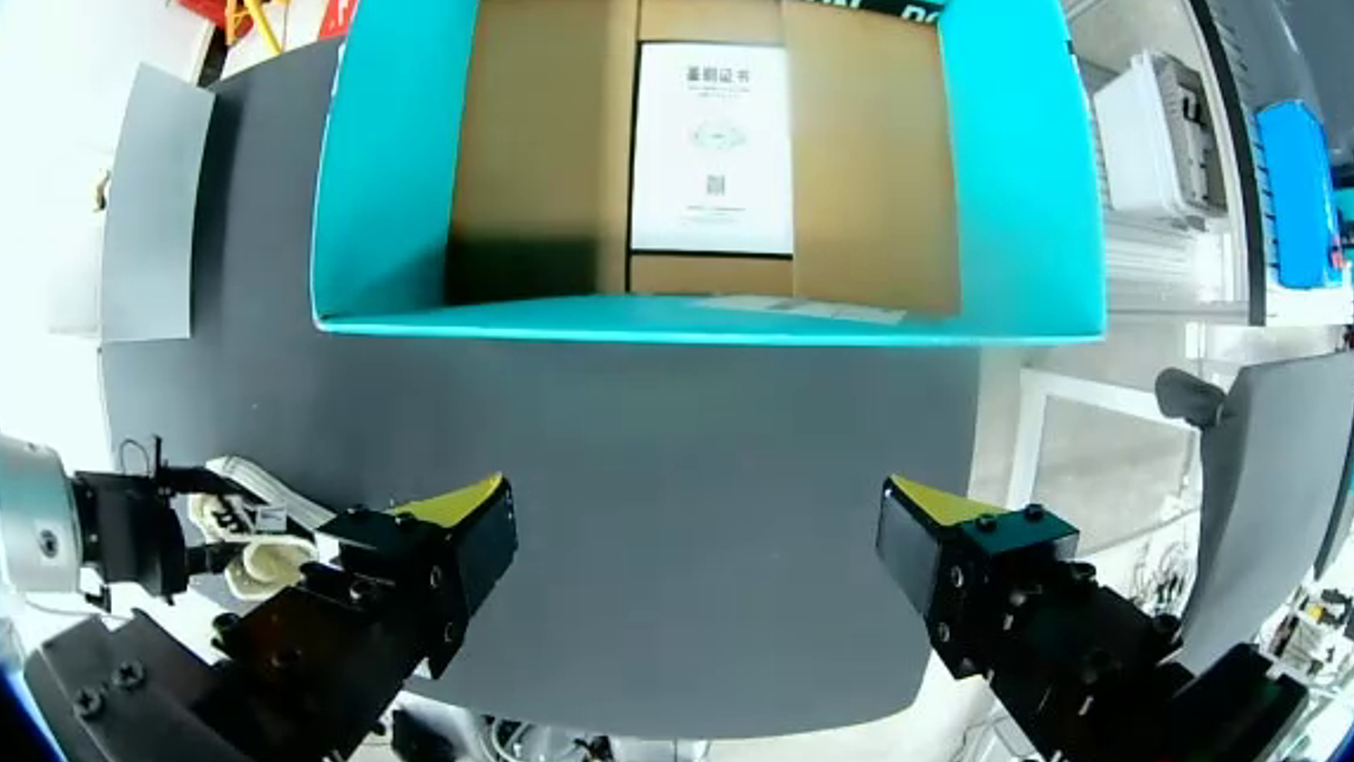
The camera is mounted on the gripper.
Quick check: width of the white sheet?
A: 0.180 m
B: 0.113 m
B: 0.113 m

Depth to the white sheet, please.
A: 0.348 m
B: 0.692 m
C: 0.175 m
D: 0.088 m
A: 0.348 m

